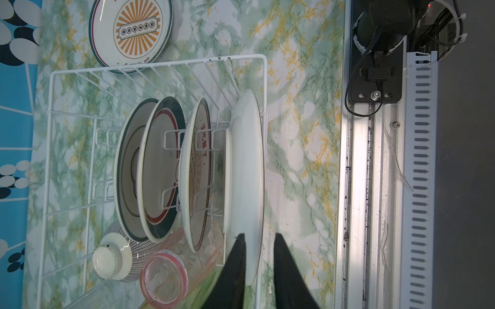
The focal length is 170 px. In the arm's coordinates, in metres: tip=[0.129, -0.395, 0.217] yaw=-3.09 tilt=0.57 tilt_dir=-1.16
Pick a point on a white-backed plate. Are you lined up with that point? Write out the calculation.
White-backed plate: pixel (246, 174)
Spot straight below the gripper: (266, 222)
Gap right in the picture ≈ -0.016 m
Gap up in the picture ≈ 0.031 m
Picture right, in the arm's axes = (cos(yaw), sin(yaw)) = (cos(-3.09), sin(-3.09)) = (-0.999, -0.052)
Picture up, in the arm's axes = (-sin(yaw), cos(yaw)) = (0.052, -0.999)
Move = gap right × picture right + gap up × picture up = -0.016 × (-0.999, -0.052) + 0.031 × (0.052, -0.999) = (0.018, -0.030) m
New position = tip + move = (0.129, -0.395) + (0.018, -0.030) = (0.147, -0.425) m
Distance to move = √(0.018² + (-0.030)²) = 0.035 m
Lined up (within 0.02 m)? 0.035 ≥ 0.02, so no
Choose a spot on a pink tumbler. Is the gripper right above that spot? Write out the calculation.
Pink tumbler: pixel (163, 275)
Spot straight below the gripper: (266, 222)
Gap right in the picture ≈ -0.139 m
Gap up in the picture ≈ -0.092 m
Picture right, in the arm's axes = (cos(yaw), sin(yaw)) = (cos(-3.09), sin(-3.09)) = (-0.999, -0.052)
Picture up, in the arm's axes = (-sin(yaw), cos(yaw)) = (0.052, -0.999)
Move = gap right × picture right + gap up × picture up = -0.139 × (-0.999, -0.052) + (-0.092) × (0.052, -0.999) = (0.134, 0.099) m
New position = tip + move = (0.129, -0.395) + (0.134, 0.099) = (0.263, -0.296) m
Distance to move = √(0.134² + 0.099²) = 0.167 m
Lined up (within 0.02 m)? 0.167 ≥ 0.02, so no
